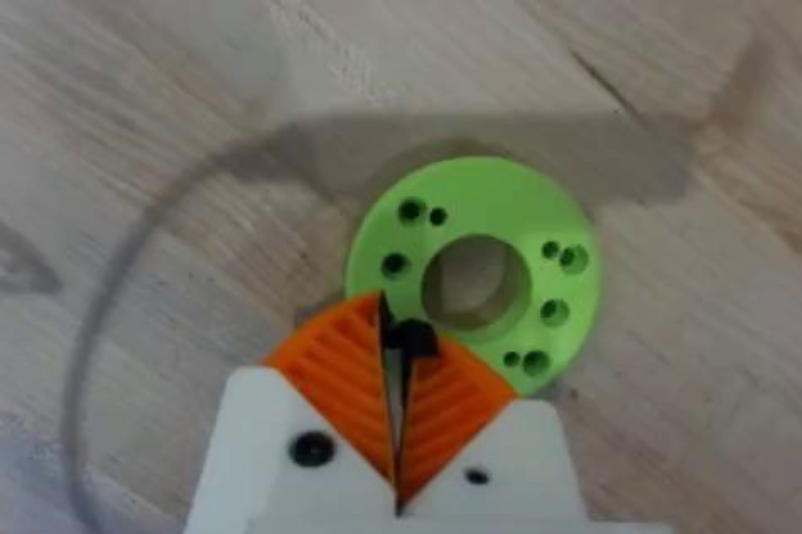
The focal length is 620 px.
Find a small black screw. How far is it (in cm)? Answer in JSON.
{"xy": [313, 448], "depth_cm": 13.8}
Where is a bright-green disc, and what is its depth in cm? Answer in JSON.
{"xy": [476, 195], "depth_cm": 20.2}
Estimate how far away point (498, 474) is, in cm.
13.8
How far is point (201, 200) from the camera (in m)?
0.216
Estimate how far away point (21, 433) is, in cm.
22.9
